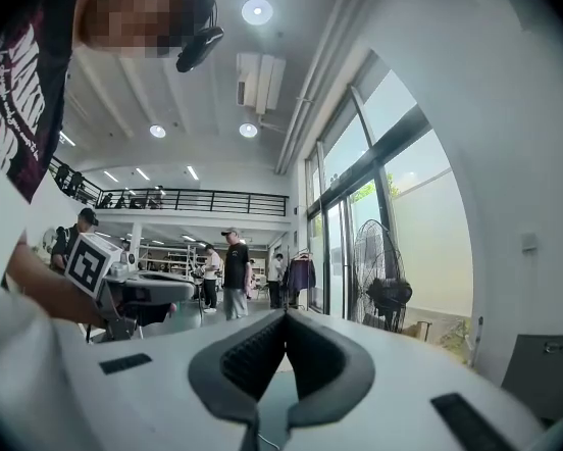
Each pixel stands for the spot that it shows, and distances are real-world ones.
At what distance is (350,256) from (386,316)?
1.699 metres

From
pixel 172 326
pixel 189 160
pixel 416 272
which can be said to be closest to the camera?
pixel 416 272

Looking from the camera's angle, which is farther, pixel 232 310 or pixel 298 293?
pixel 298 293

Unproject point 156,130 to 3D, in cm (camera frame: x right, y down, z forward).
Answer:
(-366.3, -286.0, 342.6)

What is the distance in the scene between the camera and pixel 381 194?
1680 mm

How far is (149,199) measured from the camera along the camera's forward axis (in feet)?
14.757

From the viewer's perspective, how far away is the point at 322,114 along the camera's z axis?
304.7 cm

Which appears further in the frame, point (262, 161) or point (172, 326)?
point (262, 161)

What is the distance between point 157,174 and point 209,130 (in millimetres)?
2940

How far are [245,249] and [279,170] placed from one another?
3.989 meters

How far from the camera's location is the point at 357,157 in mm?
2229

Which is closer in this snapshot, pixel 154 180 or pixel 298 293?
pixel 298 293

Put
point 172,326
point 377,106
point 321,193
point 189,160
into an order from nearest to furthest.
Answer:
point 377,106
point 172,326
point 321,193
point 189,160

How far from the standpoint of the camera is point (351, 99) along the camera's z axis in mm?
2412

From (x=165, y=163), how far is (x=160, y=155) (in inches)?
15.84

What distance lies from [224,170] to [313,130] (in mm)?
3310

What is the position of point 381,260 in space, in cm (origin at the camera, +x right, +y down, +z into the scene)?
(121.9, 41.5, 163.2)

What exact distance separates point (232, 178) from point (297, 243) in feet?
10.660

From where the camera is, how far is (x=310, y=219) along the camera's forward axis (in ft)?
13.355

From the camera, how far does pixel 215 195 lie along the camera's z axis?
16.237 feet

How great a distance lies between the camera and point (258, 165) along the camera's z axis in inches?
208.06

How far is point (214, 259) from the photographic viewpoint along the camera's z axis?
3337mm

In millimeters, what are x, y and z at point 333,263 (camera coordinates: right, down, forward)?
(988, 728, 2796)
